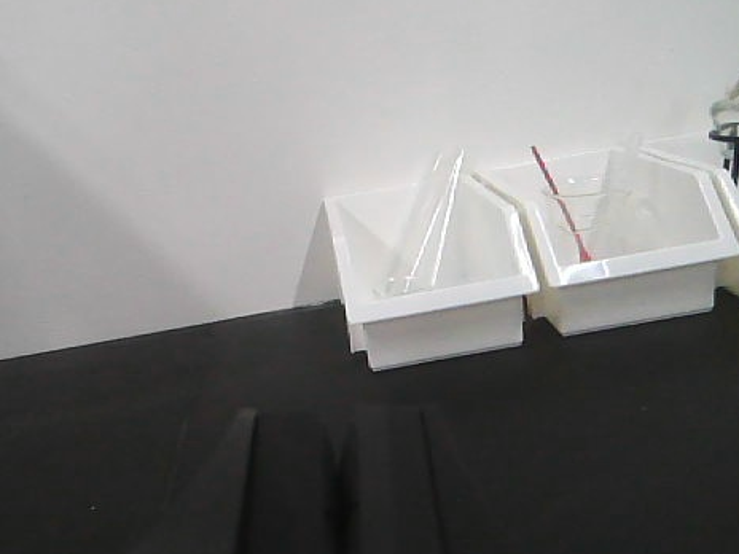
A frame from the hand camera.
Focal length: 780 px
Q: Check whether the distance from the camera to the surface at <677, 204> exceeds 0.4 m.
A. No B. Yes
A: B
Q: Which is nearer in depth, the surface at <207, 102> or the surface at <676, 465>?
A. the surface at <676, 465> B. the surface at <207, 102>
A: A
Q: Estimate how far from the lens the surface at <179, 311> is.
A. 0.45 m B. 1.57 m C. 0.84 m
A: C
Q: depth from camera for the surface at <7, 182>
A. 1.20 m B. 0.51 m C. 0.78 m D. 1.85 m
A: C
Q: Work out how far the surface at <379, 69> is from the camera's viewpoint.
A. 0.79 m B. 1.35 m C. 0.47 m D. 0.28 m
A: A
